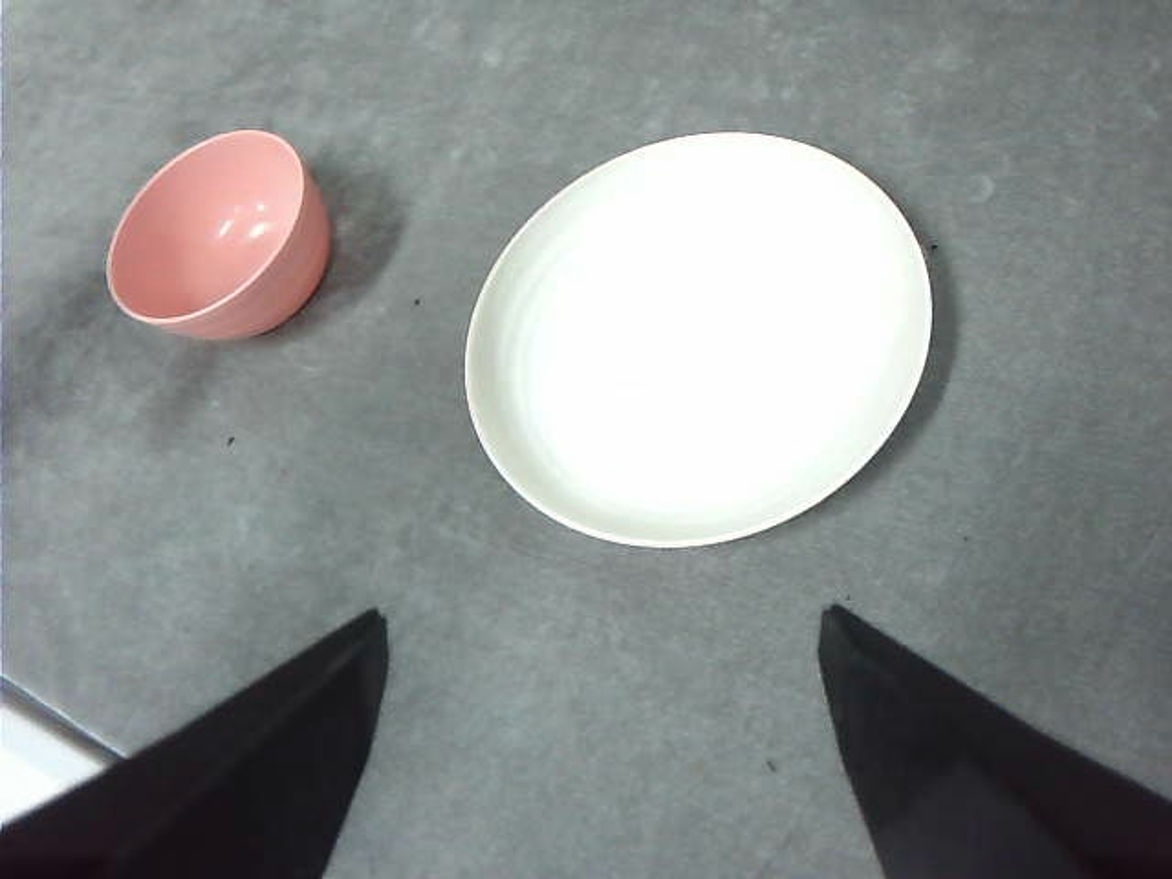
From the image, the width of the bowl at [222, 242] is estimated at 5 in.
